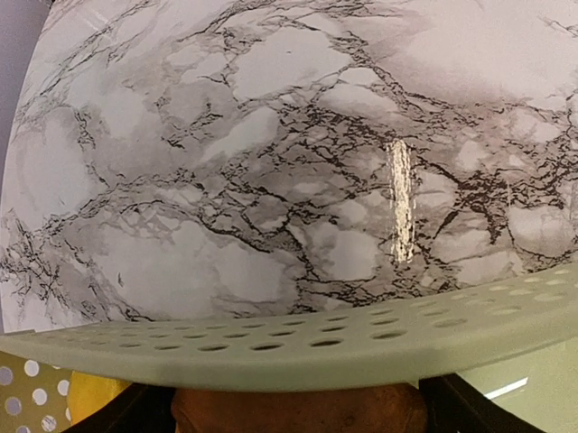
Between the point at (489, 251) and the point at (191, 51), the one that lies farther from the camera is the point at (191, 51).
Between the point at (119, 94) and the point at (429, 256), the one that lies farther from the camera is the point at (119, 94).
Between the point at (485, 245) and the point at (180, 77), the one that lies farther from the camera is the point at (180, 77).
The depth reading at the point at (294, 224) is 129 millimetres.
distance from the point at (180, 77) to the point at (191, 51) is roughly 17 millimetres
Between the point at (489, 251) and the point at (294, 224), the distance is 85 millimetres.
